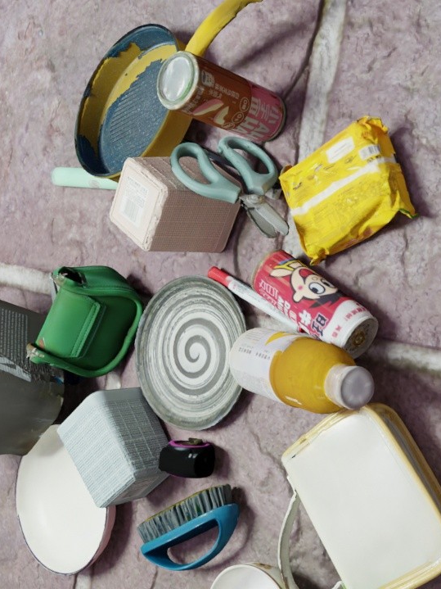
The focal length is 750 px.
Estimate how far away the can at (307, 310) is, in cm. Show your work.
Opposite edges: (258, 266), (369, 347)
Real span ~ 13.8 cm
Span in pixels = sqrt((369 - 258)**2 + (347 - 266)**2) = 137 px
Depth = focal length * real span / span in pixels = 750 * 13.8 / 137 = 75.5 cm
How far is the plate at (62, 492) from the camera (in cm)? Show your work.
Opposite edges: (23, 456), (94, 562)
Real span ~ 16.5 cm
Span in pixels = sqrt((94 - 23)**2 + (562 - 456)**2) = 128 px
Depth = focal length * real span / span in pixels = 750 * 16.5 / 128 = 96.7 cm
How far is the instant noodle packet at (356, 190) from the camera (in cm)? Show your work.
Opposite edges: (290, 214), (398, 162)
Real span ~ 11.9 cm
Span in pixels = sqrt((398 - 290)**2 + (214 - 162)**2) = 120 px
Depth = focal length * real span / span in pixels = 750 * 11.9 / 120 = 74.4 cm
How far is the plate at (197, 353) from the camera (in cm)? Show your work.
Opposite edges: (192, 276), (192, 431)
Real span ~ 18.0 cm
Span in pixels = 431 - 276 = 155 px
Depth = focal length * real span / span in pixels = 750 * 18.0 / 155 = 87.1 cm
